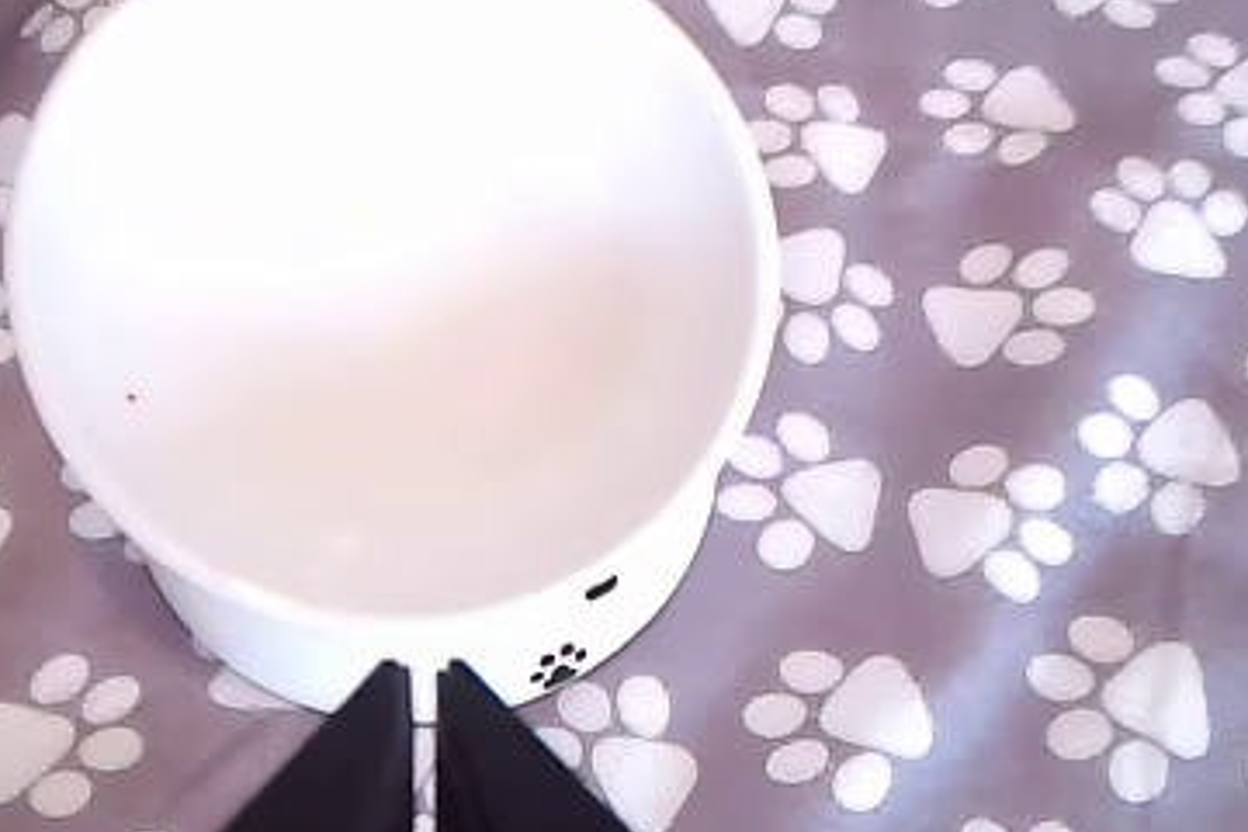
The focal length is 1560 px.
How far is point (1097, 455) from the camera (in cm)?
31.4
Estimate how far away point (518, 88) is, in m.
0.298
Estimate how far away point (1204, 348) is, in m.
0.325
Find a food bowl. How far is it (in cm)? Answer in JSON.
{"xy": [393, 234], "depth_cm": 30.5}
